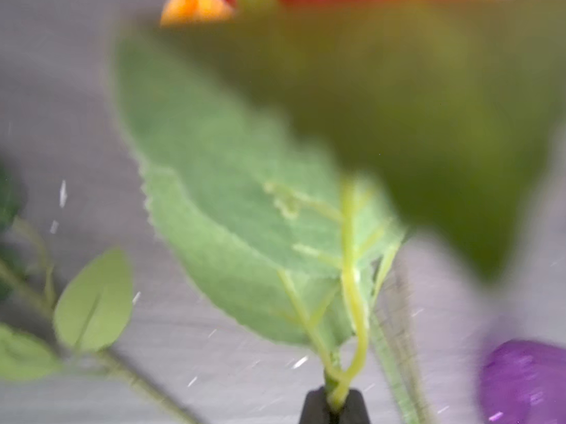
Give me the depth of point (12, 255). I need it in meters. 0.203 m.
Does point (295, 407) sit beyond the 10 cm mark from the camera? Yes.
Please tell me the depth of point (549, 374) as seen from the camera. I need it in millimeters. 265 mm.
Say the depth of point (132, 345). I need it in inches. 8.5 in.
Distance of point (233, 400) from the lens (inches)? 9.1 in.
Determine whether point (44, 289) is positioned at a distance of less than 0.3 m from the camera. Yes.
